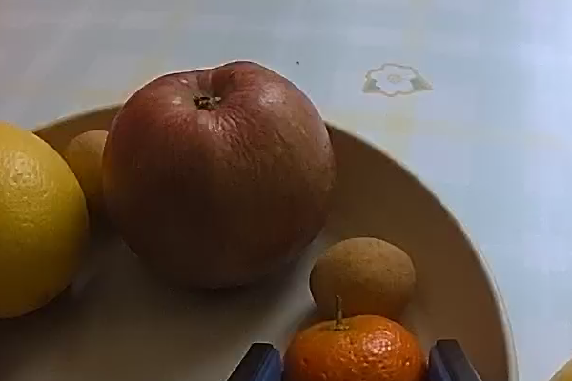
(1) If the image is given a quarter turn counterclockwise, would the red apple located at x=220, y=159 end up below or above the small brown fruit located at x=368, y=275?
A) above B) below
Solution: B
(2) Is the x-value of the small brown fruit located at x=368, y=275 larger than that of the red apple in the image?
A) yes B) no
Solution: A
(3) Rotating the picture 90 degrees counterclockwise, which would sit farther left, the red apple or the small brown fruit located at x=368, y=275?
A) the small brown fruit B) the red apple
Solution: B
